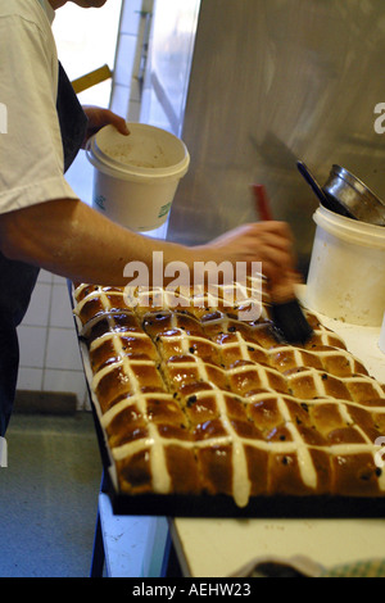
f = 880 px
- What's the distance to the red-handled pastry brush near (284, 289) from the camera position? No need to be exact. Write numbers in words.
- One hundred forty-two centimetres.
- What's the camera's distance to the white plastic container near (136, 175)? No need to be exact. Write numbers in words.
- One hundred forty-two centimetres.
- distance camera pixel (196, 370)
No need to be exact. Write numbers in words.
- One hundred twenty-eight centimetres.
- Estimate how far from the lens pixel (374, 272) is. No need to be exact. Write numbers in words.
- One hundred fifty-eight centimetres.
- If I'm looking through this camera, how far away is pixel (365, 239)? No need to be exact. Write numbers in words.
- One hundred fifty-four centimetres.
- Is it more than 320 centimetres from the camera to pixel (344, 48)?
- No.
- how far away is the white plastic container near (136, 175) from the red-handled pastry brush near (284, 289)
No need to be exact. Write numbers in words.
- Thirty centimetres.
